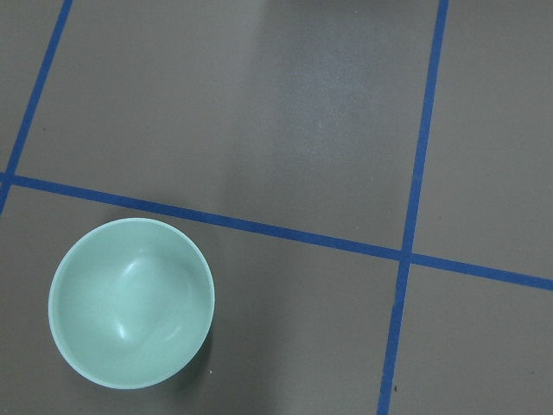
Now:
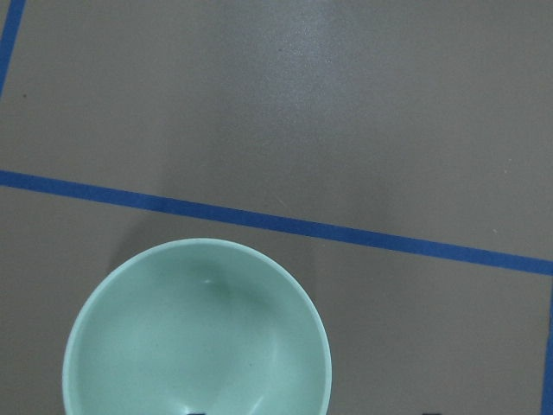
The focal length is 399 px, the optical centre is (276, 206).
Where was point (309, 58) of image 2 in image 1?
[233, 107]
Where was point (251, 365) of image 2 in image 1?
[178, 312]
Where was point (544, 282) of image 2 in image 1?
[393, 264]
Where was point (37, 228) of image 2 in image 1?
[44, 215]
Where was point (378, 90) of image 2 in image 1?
[279, 129]
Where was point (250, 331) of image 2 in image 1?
[178, 288]
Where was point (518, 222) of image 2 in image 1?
[375, 222]
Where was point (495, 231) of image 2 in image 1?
[358, 227]
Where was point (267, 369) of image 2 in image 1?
[187, 314]
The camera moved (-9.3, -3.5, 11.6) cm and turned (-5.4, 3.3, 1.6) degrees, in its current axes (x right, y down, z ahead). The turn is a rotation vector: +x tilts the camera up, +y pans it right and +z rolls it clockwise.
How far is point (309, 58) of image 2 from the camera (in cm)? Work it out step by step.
Match in image 1: (233, 107)
Lens distortion: small
With the camera's turn undone = (233, 107) rotated by (5.4, -3.3, -1.6) degrees = (205, 67)
Parallax in x = 205 − 309 = -104 px
Pixels from centre = 205 − 276 = -71 px
Depth = (focal length × move right − pixels from centre × move ahead) / parallax = (399 × (-9.3) − (-71) × 11.6) / (-104) = (-3710.7 − (-823.6)) / (-104) = -2887.1 / (-104) = 27.8 cm
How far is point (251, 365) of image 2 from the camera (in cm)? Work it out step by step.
Match in image 1: (178, 312)
Lens distortion: small
With the camera's turn undone = (178, 312) rotated by (5.4, -3.3, -1.6) degrees = (158, 277)
Parallax in x = 158 − 251 = -93 px
Pixels from centre = 158 − 276 = -118 px
Depth = (focal length × move right − pixels from centre × move ahead) / parallax = (399 × (-9.3) − (-118) × 11.6) / (-93) = (-3710.7 − (-1368.8)) / (-93) = -2341.9 / (-93) = 25.2 cm
